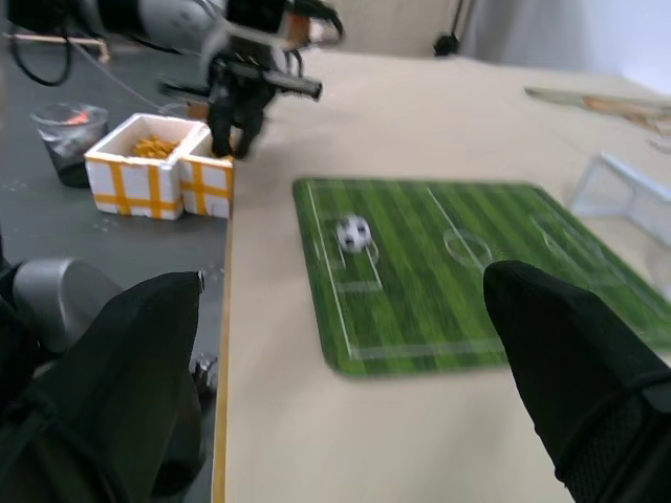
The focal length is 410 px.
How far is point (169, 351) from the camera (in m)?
0.081
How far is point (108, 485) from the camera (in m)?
0.062
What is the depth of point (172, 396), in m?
0.082
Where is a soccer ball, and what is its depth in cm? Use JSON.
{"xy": [352, 231], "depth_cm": 27.6}
